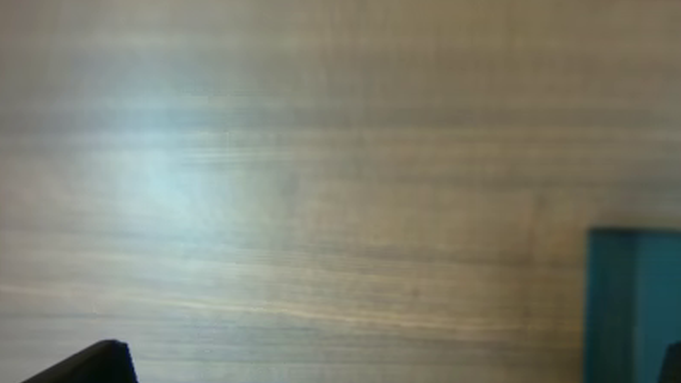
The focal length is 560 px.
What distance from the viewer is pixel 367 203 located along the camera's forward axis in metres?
0.38

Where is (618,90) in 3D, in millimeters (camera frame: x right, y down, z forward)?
(191, -70, 362)

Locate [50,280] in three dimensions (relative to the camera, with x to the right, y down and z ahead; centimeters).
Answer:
(-19.4, 6.0, 40.1)

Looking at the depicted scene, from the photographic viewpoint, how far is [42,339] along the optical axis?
400 mm

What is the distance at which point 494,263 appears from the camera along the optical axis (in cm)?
36.8

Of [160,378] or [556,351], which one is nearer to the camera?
[556,351]

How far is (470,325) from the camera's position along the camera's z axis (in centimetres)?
36.8

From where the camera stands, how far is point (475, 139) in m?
0.37

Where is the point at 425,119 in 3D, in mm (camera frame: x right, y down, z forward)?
(59, -49, 377)

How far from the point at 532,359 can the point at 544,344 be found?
1.3 centimetres

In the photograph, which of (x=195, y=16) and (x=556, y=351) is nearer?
(x=556, y=351)

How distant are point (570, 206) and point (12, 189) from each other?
0.38 meters

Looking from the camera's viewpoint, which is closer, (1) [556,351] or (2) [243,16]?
(1) [556,351]

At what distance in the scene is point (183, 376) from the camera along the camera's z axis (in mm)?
388

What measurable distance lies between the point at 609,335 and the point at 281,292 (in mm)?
209

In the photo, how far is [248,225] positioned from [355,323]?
9.7 cm

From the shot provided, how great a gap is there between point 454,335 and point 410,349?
3.1 centimetres

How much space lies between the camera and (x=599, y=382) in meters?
0.34

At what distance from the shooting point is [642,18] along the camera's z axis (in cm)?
36.2

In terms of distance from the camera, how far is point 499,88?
0.37 meters

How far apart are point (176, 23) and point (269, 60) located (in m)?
0.07
